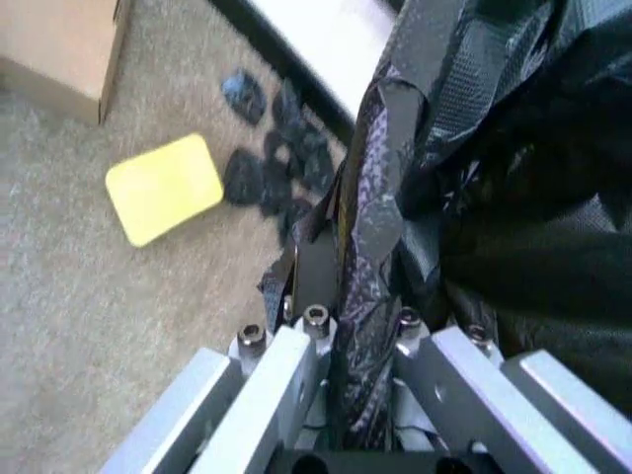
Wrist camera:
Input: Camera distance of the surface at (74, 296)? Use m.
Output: 0.321
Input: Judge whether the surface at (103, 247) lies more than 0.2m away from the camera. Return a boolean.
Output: True
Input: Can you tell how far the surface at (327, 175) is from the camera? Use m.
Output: 0.513
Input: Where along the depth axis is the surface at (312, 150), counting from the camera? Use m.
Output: 0.501
